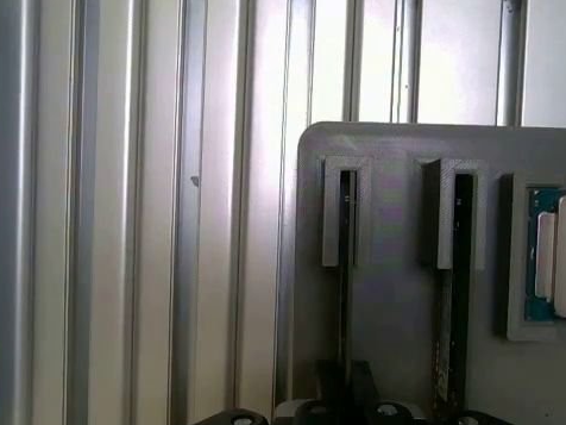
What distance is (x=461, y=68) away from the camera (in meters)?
0.17

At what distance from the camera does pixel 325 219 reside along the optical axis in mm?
146

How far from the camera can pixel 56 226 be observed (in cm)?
18.2

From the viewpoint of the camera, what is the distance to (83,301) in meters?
0.18

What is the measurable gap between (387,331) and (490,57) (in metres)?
0.11

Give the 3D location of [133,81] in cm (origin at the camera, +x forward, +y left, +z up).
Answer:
(18.2, 5.7, 5.0)

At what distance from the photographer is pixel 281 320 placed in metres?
0.18

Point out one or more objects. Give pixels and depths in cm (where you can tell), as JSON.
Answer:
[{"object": "grey holder", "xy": [391, 298], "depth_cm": 16.6}, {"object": "ram", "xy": [345, 286]}]

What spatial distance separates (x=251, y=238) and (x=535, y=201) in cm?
10.1

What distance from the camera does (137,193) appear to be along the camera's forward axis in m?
0.18

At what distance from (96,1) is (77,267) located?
4.02 inches

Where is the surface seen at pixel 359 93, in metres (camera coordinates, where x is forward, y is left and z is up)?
(0.177, -0.029, 0.045)

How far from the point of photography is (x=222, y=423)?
0.320 feet

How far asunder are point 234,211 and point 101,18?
3.49 inches

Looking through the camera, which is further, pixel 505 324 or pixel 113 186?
pixel 113 186

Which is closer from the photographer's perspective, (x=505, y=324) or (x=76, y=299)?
(x=505, y=324)

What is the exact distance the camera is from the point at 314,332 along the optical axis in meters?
0.17
